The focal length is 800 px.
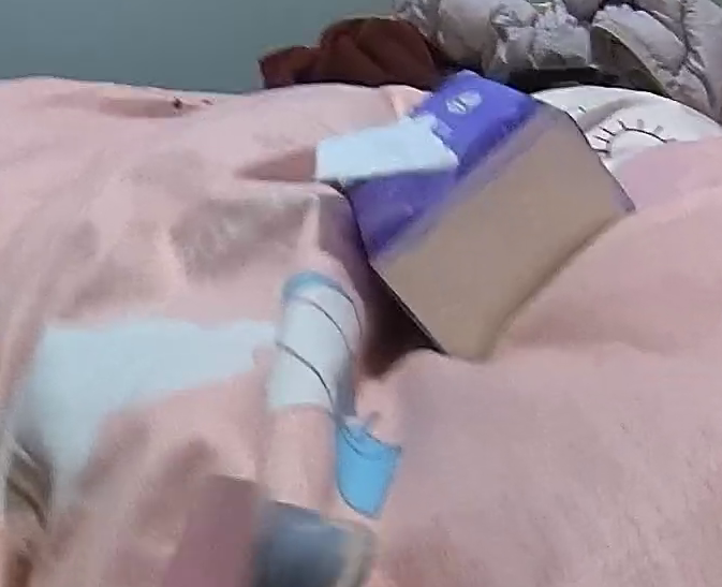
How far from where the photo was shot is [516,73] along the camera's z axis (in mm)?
626

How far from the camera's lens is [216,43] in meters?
1.964

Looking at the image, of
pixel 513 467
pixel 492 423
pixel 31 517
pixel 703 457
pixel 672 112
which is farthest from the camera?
pixel 672 112

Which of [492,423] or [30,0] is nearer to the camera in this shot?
[492,423]

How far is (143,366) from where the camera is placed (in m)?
0.280

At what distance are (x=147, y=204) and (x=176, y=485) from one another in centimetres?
20.0

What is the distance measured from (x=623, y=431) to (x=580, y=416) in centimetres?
1.6

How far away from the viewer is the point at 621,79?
0.592 metres

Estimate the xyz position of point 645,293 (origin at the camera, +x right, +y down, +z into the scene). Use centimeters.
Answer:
(7.9, -0.3, 21.3)

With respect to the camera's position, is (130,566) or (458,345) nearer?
(130,566)

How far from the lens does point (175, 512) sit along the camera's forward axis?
0.219 metres

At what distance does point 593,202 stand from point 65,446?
0.212 m

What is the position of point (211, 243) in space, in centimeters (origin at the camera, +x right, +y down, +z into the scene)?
(-6.7, -2.4, 36.1)

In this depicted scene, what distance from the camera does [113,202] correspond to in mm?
386

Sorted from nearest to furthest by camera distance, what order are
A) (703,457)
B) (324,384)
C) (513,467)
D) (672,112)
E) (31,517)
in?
1. (703,457)
2. (513,467)
3. (324,384)
4. (31,517)
5. (672,112)

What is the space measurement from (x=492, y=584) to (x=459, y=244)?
0.565 ft

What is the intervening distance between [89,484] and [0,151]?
1.857ft

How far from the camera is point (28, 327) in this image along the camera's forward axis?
0.341 meters

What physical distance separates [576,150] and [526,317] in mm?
65

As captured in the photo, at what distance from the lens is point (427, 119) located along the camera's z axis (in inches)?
14.25

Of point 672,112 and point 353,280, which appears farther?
point 672,112

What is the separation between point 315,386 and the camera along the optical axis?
0.759 feet

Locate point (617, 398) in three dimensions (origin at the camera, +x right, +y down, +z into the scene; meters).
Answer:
(0.057, 0.021, 0.171)
